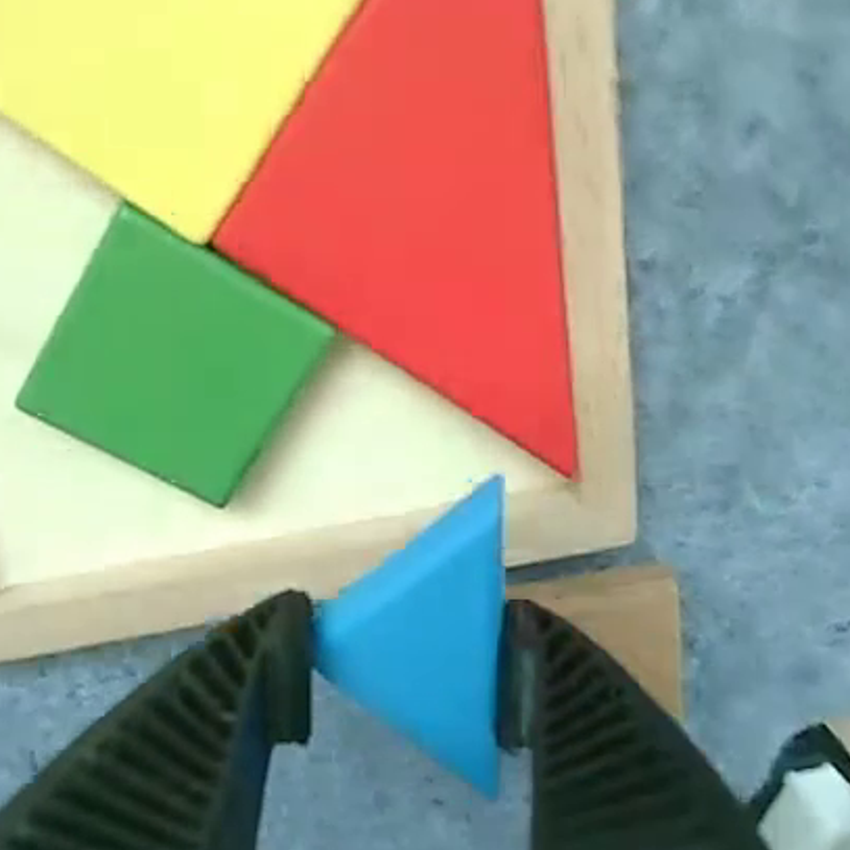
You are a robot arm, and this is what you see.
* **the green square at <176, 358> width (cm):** 3
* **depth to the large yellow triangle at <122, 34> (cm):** 12
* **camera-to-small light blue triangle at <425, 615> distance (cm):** 12
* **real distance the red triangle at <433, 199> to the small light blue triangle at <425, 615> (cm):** 6
